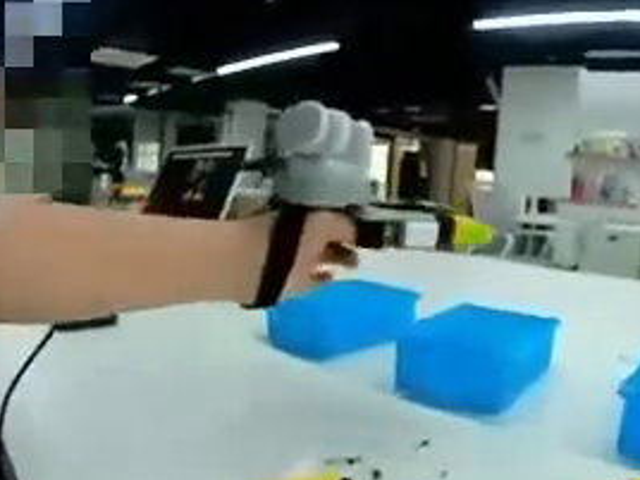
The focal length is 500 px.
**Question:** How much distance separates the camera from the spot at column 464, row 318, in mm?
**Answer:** 543 mm

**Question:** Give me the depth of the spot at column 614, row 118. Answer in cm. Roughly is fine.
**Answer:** 357 cm

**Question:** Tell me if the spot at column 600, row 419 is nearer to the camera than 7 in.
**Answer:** No

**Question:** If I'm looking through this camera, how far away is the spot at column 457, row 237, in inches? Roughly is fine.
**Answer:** 16 in

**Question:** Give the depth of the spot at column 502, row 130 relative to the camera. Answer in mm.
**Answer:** 4305 mm

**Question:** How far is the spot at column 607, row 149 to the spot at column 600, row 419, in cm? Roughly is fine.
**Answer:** 394 cm

